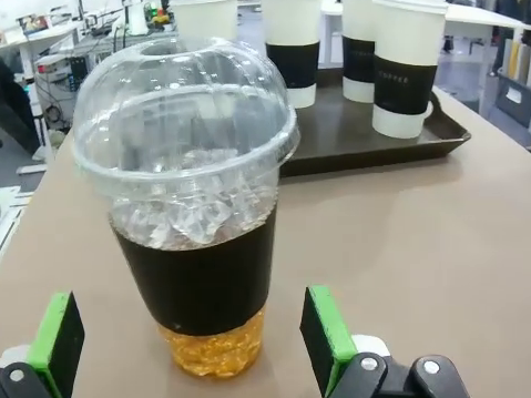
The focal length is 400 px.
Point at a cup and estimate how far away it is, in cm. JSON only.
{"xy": [290, 2], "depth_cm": 46.4}
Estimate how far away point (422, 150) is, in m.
0.40
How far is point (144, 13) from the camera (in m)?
2.11
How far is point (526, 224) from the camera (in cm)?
30.0
